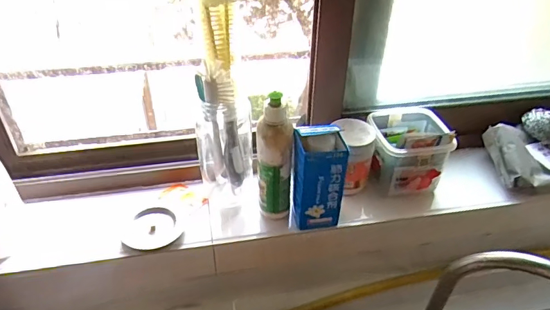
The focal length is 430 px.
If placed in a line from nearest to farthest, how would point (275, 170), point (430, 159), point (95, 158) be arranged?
point (275, 170) < point (430, 159) < point (95, 158)

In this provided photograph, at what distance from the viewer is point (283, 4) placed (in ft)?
1.909

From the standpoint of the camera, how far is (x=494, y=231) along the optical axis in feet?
2.785

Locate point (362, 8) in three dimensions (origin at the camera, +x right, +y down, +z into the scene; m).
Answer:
(0.115, -0.192, 0.568)

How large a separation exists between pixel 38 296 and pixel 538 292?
660mm

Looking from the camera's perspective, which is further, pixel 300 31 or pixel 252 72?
pixel 252 72

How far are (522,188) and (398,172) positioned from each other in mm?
192

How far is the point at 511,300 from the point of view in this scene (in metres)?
0.600

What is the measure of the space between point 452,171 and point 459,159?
2.3cm

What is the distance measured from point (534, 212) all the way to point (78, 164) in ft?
2.550

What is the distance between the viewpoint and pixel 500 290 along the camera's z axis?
599 mm

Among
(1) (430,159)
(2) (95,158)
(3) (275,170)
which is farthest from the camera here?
(2) (95,158)

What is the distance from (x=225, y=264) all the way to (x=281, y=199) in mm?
118

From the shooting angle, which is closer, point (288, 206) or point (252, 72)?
point (288, 206)

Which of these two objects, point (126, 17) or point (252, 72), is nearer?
point (126, 17)

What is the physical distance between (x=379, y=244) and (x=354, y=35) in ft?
0.986

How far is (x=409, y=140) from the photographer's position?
57.4 cm

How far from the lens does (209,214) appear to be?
590mm

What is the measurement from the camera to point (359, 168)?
59.9 cm

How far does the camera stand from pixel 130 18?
1.792 ft

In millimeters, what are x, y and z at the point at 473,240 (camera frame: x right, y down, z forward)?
(307, 131, 666)

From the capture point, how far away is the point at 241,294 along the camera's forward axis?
2.039 feet

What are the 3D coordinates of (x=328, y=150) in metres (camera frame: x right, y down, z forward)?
(0.063, -0.006, 0.512)
